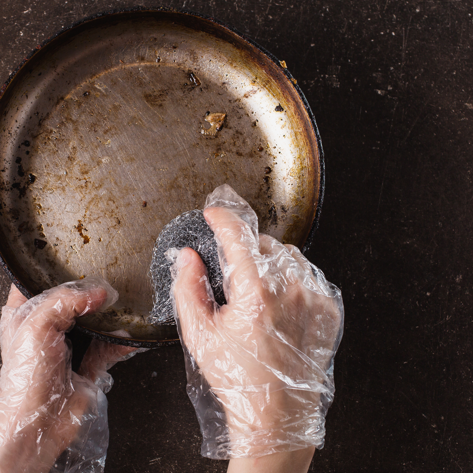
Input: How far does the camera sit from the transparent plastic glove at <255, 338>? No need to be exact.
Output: 0.31 m
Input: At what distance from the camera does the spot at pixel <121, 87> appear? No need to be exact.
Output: 0.38 m
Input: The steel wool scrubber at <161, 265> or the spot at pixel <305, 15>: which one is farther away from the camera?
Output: the spot at pixel <305, 15>
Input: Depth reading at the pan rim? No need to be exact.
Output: 0.34 m
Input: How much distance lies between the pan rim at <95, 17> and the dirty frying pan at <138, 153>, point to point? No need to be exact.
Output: 0.10 m
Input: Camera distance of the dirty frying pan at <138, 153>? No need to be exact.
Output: 0.38 m
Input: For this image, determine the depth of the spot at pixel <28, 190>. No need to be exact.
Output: 0.38 m
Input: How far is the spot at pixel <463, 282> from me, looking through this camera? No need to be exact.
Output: 0.44 m
